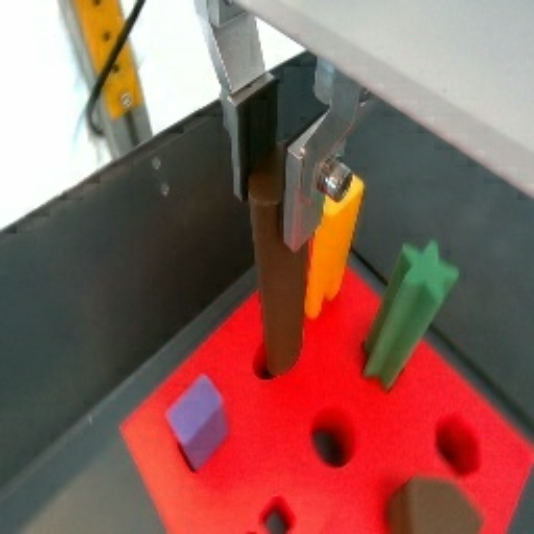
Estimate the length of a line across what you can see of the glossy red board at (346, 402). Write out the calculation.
Actual size ≈ 28.1 cm
Edges: (144, 402), (487, 402)
Apparent size = 487 - 144 = 343 px
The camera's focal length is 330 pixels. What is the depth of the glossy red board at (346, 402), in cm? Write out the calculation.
Distance = focal length * actual size / apparent size = 330 * 28.1 / 343 = 27.0 cm
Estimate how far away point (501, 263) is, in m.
0.31
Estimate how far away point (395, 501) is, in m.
0.21
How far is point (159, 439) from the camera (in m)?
0.25
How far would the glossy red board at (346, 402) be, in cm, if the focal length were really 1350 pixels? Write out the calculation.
Distance = focal length * actual size / apparent size = 1350 * 28.1 / 343 = 110.6 cm
